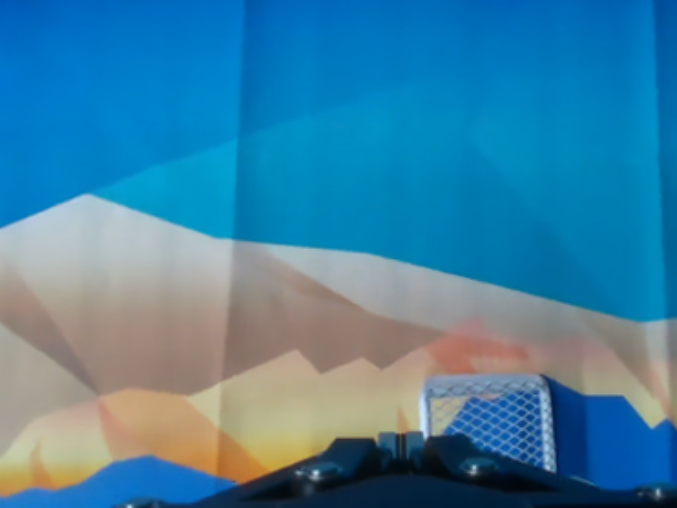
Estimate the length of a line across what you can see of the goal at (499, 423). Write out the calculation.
Real size ~ 6.3 cm
Edges: (422, 423), (552, 423)
Size in pixels = 552 - 422 = 130 px
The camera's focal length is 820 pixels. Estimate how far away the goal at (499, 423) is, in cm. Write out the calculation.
Distance = focal length * real size / size in pixels = 820 * 6.3 / 130 = 39.7 cm
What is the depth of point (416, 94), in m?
0.423
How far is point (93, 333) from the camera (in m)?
0.406
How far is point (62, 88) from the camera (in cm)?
42.3
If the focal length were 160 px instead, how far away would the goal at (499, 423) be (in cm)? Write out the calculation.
Distance = focal length * real size / size in pixels = 160 * 6.3 / 130 = 7.8 cm
